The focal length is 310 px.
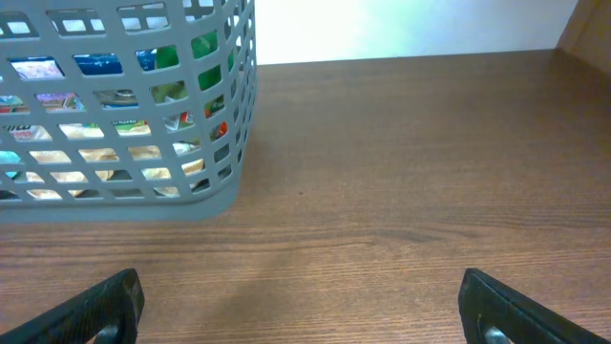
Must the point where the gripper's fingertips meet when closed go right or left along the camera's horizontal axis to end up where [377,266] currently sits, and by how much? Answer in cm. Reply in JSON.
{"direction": "right", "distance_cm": 6.4}

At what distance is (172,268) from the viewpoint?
10.52 inches

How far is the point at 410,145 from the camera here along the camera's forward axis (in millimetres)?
387

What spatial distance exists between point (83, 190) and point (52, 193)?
0.035 meters

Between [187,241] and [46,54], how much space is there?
17.9 centimetres

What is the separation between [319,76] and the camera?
0.543 meters

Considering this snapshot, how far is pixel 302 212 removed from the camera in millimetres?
311

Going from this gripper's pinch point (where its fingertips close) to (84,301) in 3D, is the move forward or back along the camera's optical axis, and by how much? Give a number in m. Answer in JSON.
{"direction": "back", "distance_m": 0.023}

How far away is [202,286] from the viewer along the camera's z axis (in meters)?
0.254

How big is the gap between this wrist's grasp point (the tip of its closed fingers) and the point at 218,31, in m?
0.178

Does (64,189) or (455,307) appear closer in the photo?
(455,307)

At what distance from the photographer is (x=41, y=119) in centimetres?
20.3

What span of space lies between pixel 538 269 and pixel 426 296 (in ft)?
0.335

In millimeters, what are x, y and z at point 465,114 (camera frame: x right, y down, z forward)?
(232, -81, 440)

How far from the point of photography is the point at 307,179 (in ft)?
1.139

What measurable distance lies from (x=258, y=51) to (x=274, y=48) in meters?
0.031

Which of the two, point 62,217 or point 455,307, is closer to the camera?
point 455,307

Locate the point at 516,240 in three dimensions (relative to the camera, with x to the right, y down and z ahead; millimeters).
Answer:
(194, 63, 278)

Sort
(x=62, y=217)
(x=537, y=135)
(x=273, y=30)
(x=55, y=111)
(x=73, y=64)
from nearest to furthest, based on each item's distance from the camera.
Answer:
(x=73, y=64) < (x=55, y=111) < (x=62, y=217) < (x=537, y=135) < (x=273, y=30)

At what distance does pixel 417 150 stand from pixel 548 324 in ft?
1.099

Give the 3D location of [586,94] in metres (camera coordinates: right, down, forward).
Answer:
(0.436, -0.118, 0.472)

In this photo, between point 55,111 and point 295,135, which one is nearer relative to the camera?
point 55,111

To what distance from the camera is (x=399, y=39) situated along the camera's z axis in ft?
1.908

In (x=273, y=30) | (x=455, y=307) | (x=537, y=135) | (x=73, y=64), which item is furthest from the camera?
(x=273, y=30)

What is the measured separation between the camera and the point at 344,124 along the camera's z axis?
0.427 metres

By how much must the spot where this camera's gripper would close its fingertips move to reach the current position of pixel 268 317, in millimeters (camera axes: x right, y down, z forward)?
(-26, 76, 139)

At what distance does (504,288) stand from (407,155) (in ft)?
1.014
